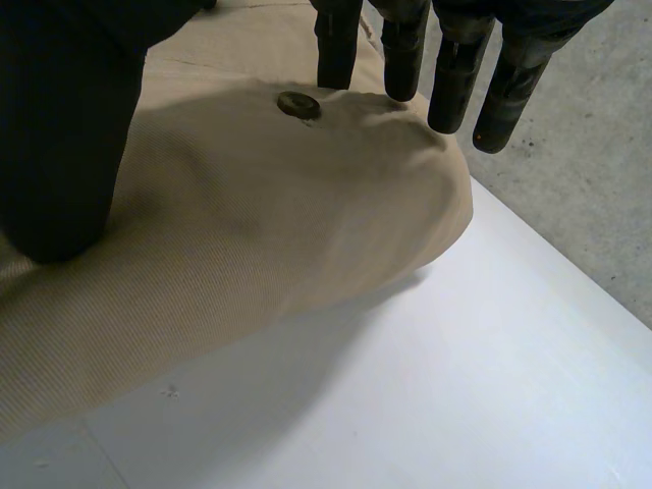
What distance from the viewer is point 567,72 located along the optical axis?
474 mm

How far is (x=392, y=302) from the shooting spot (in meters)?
0.206

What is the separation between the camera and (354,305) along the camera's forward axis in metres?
0.189

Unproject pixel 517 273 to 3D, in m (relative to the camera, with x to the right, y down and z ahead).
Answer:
(0.172, 0.029, 0.353)

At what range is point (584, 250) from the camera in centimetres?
50.7

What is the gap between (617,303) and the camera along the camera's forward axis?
498 mm

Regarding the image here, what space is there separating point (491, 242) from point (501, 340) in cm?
15.7

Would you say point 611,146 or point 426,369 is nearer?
point 426,369

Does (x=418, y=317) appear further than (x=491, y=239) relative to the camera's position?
No

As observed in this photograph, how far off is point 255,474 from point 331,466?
2.6 cm

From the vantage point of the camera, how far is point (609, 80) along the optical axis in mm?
455

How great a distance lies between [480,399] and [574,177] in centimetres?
41.9

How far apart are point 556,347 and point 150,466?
281 mm

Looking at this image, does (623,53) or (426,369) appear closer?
(426,369)

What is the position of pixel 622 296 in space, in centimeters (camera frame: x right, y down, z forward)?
(37.6, 7.0, 49.7)

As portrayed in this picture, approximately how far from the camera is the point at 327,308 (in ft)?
0.582

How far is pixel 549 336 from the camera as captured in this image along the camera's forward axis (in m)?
0.289
